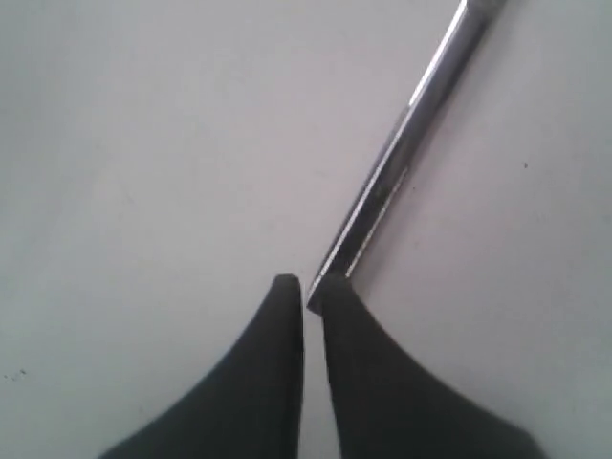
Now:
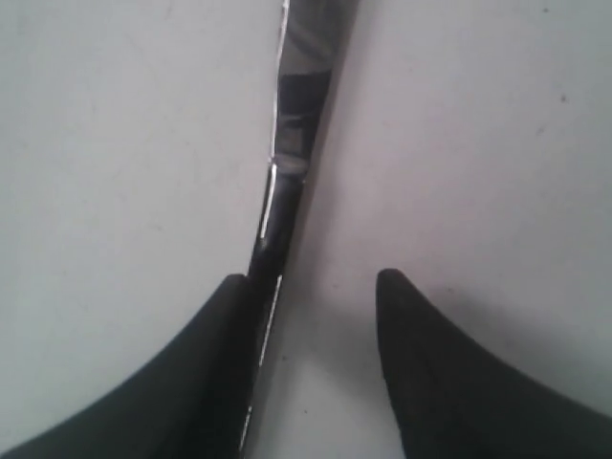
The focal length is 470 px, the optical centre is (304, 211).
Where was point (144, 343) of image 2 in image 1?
[310, 165]
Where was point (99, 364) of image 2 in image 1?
[264, 175]
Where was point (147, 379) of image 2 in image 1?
on the gripper
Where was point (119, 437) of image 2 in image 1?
on the gripper
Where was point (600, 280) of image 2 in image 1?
out of view
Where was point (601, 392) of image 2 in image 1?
out of view
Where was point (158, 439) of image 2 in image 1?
on the gripper
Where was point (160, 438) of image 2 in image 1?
on the gripper
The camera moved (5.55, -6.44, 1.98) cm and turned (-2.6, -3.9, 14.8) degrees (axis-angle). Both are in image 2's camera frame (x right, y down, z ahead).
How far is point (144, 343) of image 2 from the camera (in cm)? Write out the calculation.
Same point in image 1: (310, 165)
Lens distortion: small
Without the rotation = (310, 165) rotated by (2.6, 3.9, -14.8) degrees = (327, 139)
Disparity in y = 139 − 343 = -204 px
Pixels from centre = 139 − 211 = -72 px
Depth = (focal length × move down − pixels from centre × move ahead) ÷ disparity = (470 × (-6.44) − (-72) × 1.98) ÷ (-204) = (-3026.8 − (-142.56)) ÷ (-204) = -2884.24 ÷ (-204) = 14.1 cm
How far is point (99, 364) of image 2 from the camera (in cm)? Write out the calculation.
Same point in image 1: (264, 175)
Lens distortion: small
Without the rotation = (264, 175) rotated by (2.6, 3.9, -14.8) degrees = (285, 161)
Disparity in y = 161 − 364 = -203 px
Pixels from centre = 161 − 211 = -50 px
Depth = (focal length × move down − pixels from centre × move ahead) ÷ disparity = (470 × (-6.44) − (-50) × 1.98) ÷ (-203) = (-3026.8 − (-99)) ÷ (-203) = -2927.8 ÷ (-203) = 14.4 cm
